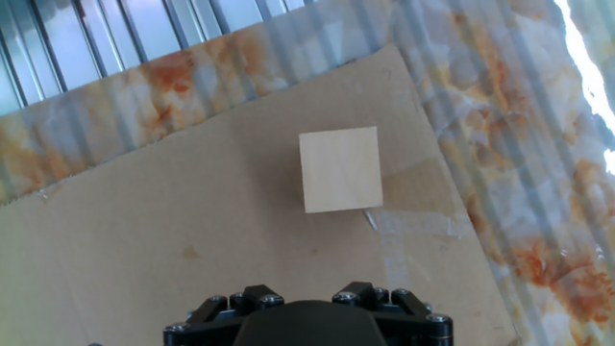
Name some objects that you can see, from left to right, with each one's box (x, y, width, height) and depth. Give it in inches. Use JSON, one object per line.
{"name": "brown cardboard sheet", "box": [0, 46, 516, 300], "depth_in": 15.4}
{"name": "wooden cube", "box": [300, 127, 83, 86], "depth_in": 12.8}

